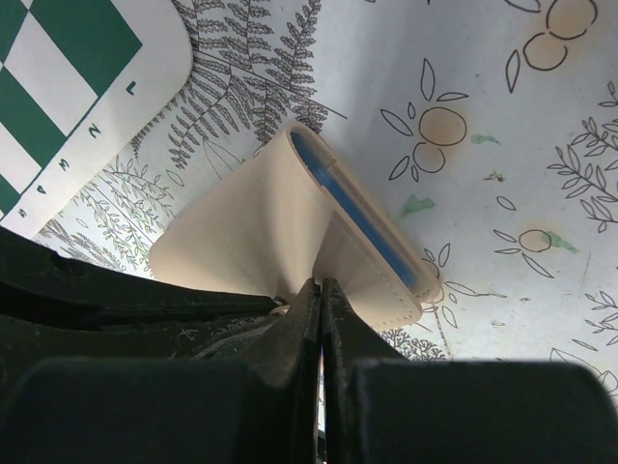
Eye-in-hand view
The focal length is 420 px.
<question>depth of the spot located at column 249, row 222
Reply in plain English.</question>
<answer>In this image, the depth of the spot located at column 249, row 222 is roughly 152 mm.</answer>
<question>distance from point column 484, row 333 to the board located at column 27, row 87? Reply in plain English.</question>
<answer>The distance separating point column 484, row 333 and the board located at column 27, row 87 is roughly 210 mm.</answer>
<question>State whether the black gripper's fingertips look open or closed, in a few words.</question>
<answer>They look closed</answer>
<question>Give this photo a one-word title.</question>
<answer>Tabletop</answer>
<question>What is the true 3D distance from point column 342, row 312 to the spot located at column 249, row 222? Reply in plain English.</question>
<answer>The distance of point column 342, row 312 from the spot located at column 249, row 222 is about 58 mm.</answer>
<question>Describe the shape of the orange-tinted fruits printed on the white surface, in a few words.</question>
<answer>Round, like circles</answer>
